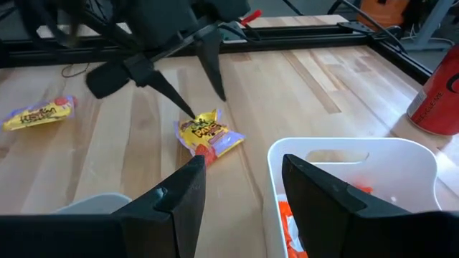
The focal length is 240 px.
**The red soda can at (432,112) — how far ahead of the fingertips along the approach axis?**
approximately 7.7 inches

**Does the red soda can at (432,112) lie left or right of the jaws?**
right

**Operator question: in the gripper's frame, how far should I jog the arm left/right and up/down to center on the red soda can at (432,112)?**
right: 10.1 inches; down: 1.2 inches

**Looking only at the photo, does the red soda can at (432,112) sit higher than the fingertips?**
yes

